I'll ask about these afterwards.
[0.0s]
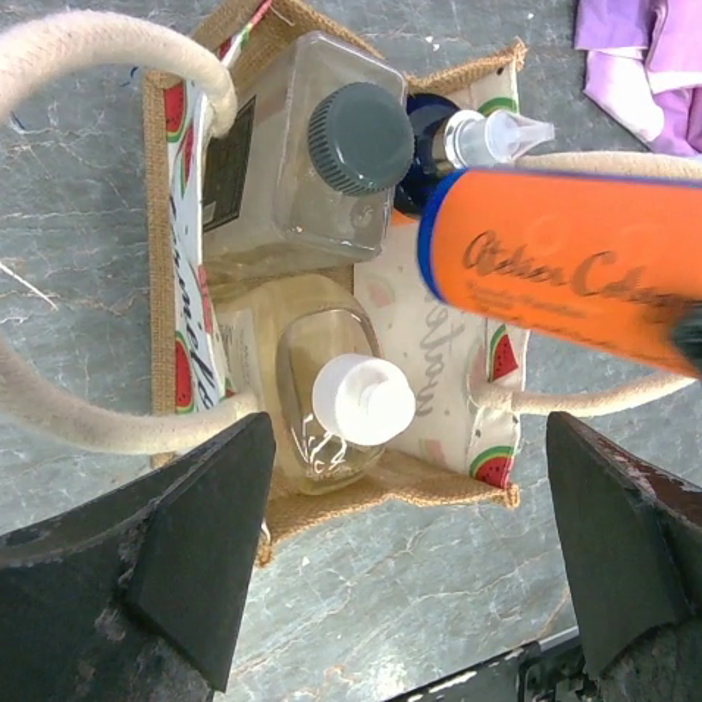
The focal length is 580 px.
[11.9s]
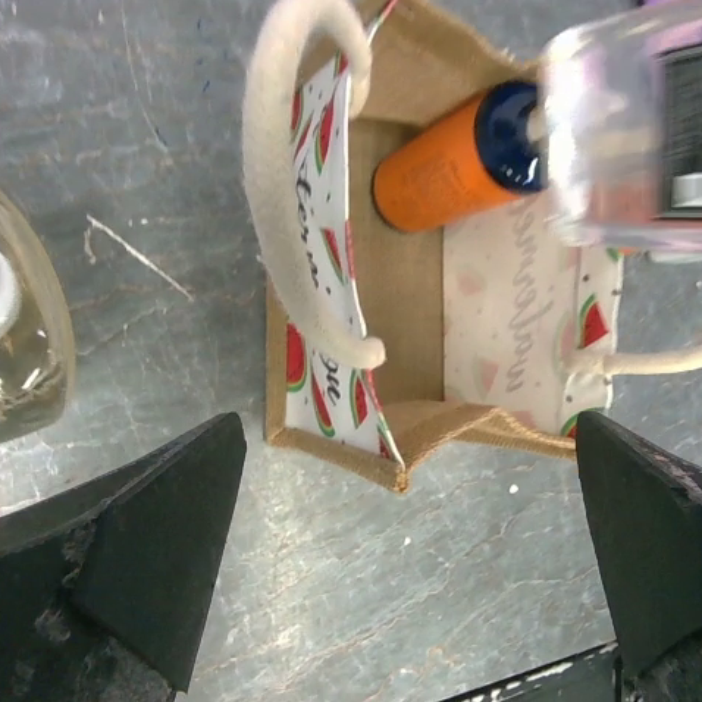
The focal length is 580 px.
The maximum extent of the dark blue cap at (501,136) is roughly 51 mm.
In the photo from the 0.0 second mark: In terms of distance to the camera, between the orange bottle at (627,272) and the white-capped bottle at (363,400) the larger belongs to the white-capped bottle.
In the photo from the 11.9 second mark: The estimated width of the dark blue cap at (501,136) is 24 mm.
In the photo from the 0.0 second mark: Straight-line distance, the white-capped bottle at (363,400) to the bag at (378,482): 71 mm.
